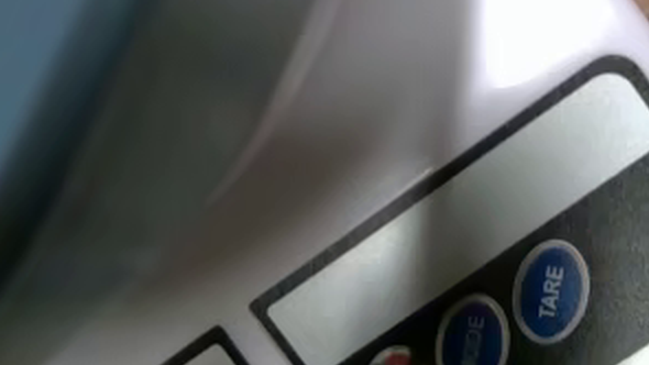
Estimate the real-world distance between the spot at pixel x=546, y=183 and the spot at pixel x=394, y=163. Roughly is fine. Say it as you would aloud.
one inch
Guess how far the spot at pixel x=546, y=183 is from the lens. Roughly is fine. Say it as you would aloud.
four inches
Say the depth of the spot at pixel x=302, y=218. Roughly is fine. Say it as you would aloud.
four inches
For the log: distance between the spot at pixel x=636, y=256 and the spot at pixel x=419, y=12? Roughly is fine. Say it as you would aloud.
two inches
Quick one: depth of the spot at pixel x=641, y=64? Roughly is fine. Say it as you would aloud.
four inches
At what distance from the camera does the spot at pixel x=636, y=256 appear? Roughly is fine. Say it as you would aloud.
four inches
